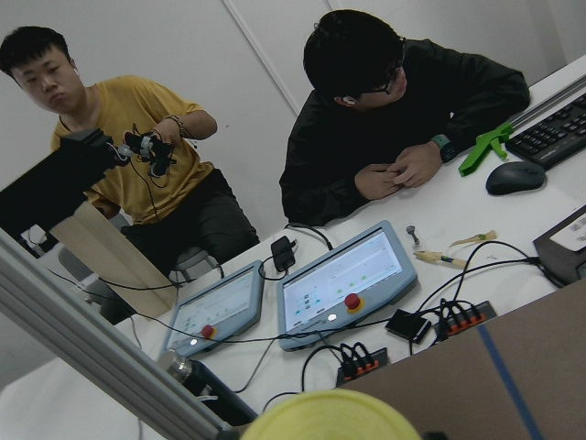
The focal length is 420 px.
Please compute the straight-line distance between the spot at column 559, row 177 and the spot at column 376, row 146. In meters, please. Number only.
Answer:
0.469
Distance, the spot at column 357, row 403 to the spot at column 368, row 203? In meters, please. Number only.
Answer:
0.910
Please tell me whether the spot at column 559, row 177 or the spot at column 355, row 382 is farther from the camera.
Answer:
spot at column 559, row 177
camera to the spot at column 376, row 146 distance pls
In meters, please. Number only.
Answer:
1.144
